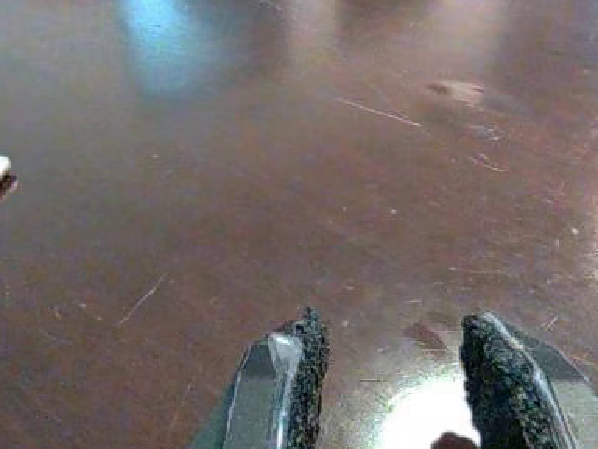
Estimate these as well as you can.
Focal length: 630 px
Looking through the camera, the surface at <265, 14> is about 271 mm away.
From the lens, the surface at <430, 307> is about 134 mm away.
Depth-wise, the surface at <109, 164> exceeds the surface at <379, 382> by 65 mm.
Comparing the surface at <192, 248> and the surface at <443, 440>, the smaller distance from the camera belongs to the surface at <443, 440>.
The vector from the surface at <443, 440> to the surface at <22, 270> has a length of 100 mm.
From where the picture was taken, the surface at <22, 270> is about 147 mm away.
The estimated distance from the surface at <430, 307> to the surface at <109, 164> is 102 mm.
